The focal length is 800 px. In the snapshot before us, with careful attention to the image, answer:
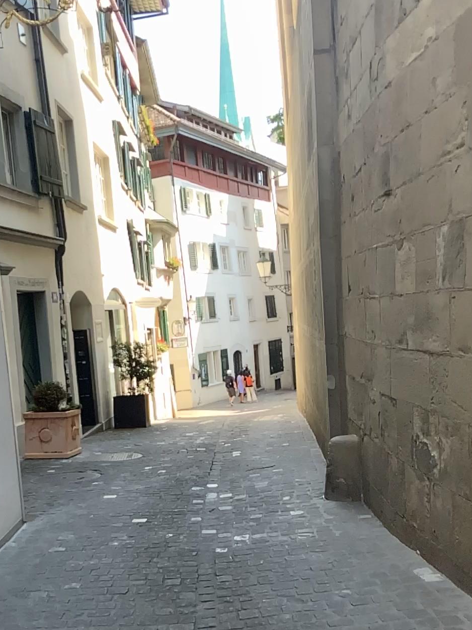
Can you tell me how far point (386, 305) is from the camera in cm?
474

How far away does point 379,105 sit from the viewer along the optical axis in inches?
188

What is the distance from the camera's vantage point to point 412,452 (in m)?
4.31

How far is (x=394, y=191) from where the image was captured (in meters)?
4.51

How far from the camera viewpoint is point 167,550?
4.66 meters

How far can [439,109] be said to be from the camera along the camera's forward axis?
148 inches

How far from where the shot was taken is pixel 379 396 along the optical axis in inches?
196

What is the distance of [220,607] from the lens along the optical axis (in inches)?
145

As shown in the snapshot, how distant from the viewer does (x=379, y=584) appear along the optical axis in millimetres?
3829
